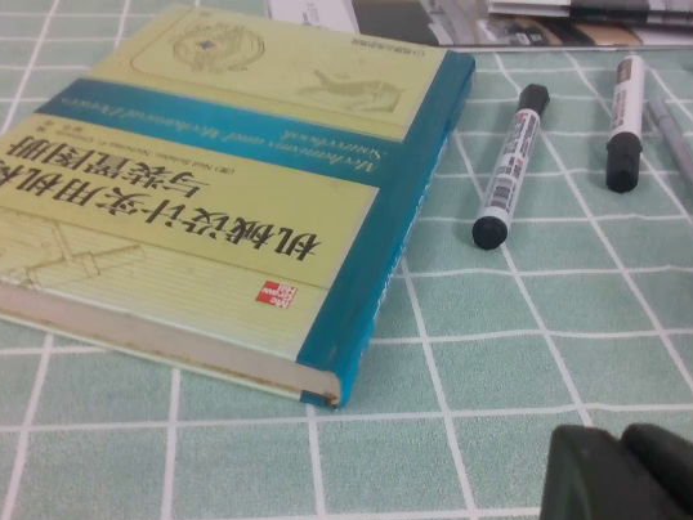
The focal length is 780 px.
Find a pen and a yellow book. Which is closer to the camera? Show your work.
Pen: at (510, 165), depth ≈ 38.5 cm
Yellow book: at (178, 195), depth ≈ 33.3 cm
Comparison: 33.3 < 38.5
Closer: yellow book
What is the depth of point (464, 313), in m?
0.320
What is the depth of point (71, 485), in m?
0.251
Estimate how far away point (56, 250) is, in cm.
30.3
